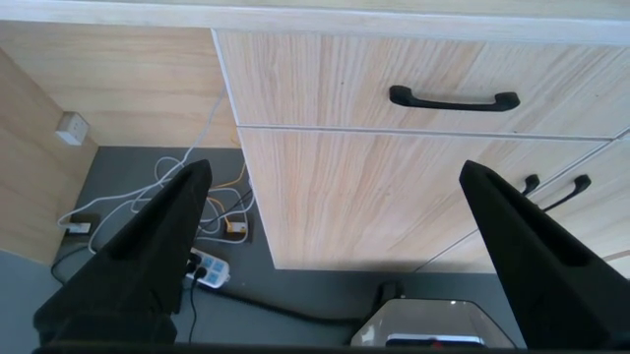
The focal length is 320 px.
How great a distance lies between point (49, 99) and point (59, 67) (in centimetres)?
16.6

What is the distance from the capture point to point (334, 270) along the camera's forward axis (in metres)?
1.103

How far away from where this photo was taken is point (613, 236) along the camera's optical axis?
774 millimetres

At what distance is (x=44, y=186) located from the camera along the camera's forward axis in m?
1.046

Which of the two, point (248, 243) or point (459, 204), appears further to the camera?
point (248, 243)

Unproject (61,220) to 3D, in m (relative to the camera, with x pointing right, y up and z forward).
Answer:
(-0.857, -0.134, 1.107)

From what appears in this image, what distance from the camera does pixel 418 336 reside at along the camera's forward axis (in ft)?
2.663

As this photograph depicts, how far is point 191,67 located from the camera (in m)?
0.949

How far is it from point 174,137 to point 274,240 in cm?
68.6

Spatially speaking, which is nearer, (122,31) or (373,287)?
(122,31)

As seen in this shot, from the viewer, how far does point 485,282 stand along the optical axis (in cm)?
110.5

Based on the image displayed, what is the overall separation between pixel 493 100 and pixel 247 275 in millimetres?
950

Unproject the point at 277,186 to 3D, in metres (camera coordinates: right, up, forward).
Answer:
(-0.061, -0.008, 0.547)

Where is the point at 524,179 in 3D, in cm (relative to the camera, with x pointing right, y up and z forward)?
(34.2, 0.3, 52.4)

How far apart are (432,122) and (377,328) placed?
63.9 cm

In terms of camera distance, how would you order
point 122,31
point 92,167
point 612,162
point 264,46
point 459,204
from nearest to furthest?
point 264,46 → point 612,162 → point 459,204 → point 122,31 → point 92,167

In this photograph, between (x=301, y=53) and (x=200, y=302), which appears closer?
(x=301, y=53)

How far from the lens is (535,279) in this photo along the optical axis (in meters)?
0.086

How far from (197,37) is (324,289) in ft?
2.809

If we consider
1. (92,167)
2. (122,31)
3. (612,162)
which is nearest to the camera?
(612,162)

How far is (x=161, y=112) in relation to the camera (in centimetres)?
111.6

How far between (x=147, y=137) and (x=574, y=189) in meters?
1.291

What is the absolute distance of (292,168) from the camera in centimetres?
49.4
